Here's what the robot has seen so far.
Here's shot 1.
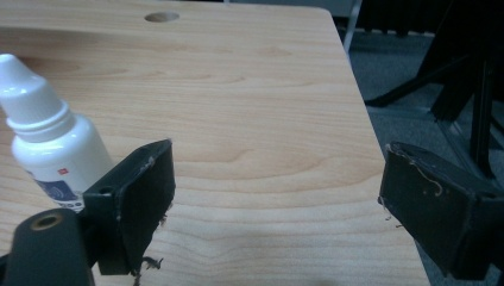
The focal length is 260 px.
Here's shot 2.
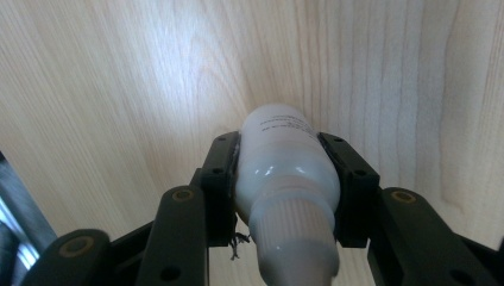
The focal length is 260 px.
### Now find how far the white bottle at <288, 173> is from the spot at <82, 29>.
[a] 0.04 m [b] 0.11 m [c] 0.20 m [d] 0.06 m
b

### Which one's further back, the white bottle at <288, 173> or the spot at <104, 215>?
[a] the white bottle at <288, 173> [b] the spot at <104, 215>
b

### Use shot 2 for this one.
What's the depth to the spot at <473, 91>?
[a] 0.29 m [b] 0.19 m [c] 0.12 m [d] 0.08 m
c

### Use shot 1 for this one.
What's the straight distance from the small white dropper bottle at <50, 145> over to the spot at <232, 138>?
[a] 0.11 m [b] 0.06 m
a

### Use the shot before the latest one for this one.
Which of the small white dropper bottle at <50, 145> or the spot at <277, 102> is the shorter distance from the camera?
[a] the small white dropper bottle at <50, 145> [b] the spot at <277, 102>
a

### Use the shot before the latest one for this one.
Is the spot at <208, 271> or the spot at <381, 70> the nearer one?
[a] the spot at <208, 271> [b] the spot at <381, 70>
a

